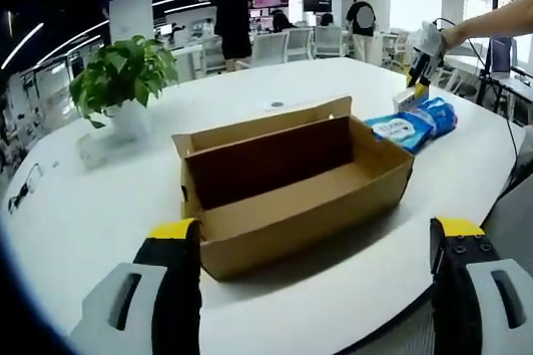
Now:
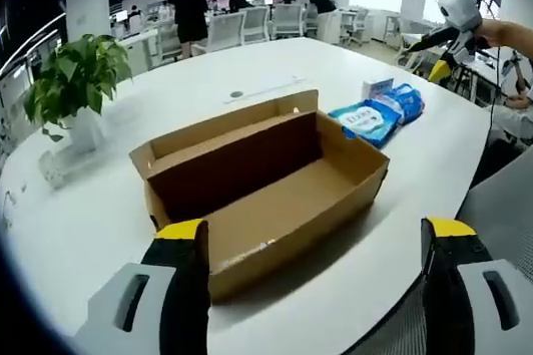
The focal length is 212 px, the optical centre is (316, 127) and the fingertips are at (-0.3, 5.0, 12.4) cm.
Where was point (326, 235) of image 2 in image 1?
[349, 227]
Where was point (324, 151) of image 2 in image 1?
[355, 155]
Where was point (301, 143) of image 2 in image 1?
[334, 146]
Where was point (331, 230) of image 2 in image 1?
[353, 222]
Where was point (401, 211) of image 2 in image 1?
[425, 214]
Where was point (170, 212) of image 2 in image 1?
[201, 195]
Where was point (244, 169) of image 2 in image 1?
[278, 163]
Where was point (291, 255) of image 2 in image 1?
[311, 239]
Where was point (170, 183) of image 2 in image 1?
[206, 166]
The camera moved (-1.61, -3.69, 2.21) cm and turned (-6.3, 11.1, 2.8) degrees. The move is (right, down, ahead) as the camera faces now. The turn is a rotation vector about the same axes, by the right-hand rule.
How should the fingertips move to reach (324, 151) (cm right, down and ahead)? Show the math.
In image 1: (355, 155)
Lens distortion: small
Corrected for the turn = (355, 155) rotated by (6.3, -11.1, -2.8) degrees = (314, 130)
Shift in y = 130 − 151 = -21 px
Pixels from centre = 130 − 127 = 3 px
Depth = (focal length × move down − pixels from centre × move ahead) / shift = (212 × (-3.69) − 3 × 2.21) / (-21) = (-782.28 − 6.63) / (-21) = -788.91 / (-21) = 37.6 cm
Right of the camera = (x − centre x) × depth / focal length = (324 − 316) × 37.6 / 212 = 1.4 cm
Down from the camera = (y − centre y) × depth / focal length = (151 − 127) × 37.6 / 212 = 4.3 cm
Offset = (right, down, depth) − fingertips = (1.4, 4.3, 37.6) − (-0.3, 5.0, 12.4) = (1.7, -0.7, 25.2) cm
Between the fingers? no
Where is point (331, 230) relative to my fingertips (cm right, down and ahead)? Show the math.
In image 1: (353, 222)
Lens distortion: small
Corrected for the turn = (353, 222) rotated by (6.3, -11.1, -2.8) degrees = (315, 193)
Shift in y = 193 − 230 = -37 px
Pixels from centre = 193 − 127 = 66 px
Depth = (focal length × move down − pixels from centre × move ahead) / shift = (212 × (-3.69) − 66 × 2.21) / (-37) = (-782.28 − 145.86) / (-37) = -928.14 / (-37) = 25.1 cm
Right of the camera ≈ 1.9 cm
Down from the camera ≈ 13.2 cm
Offset = (right, down, depth) − fingertips = (1.9, 13.2, 25.1) − (-0.3, 5.0, 12.4) = (2.2, 8.2, 12.7) cm
Between the fingers? no
